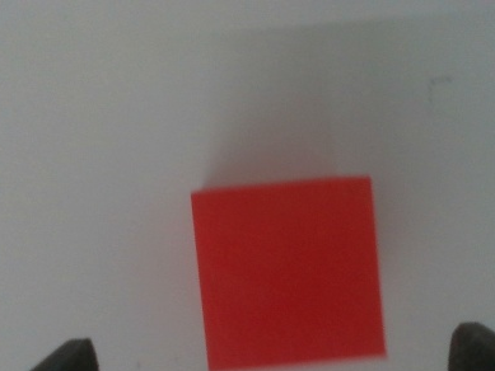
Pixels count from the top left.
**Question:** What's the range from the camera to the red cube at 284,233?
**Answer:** Approximately 15.8 cm.

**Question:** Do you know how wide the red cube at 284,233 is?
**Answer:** Approximately 4.9 cm.

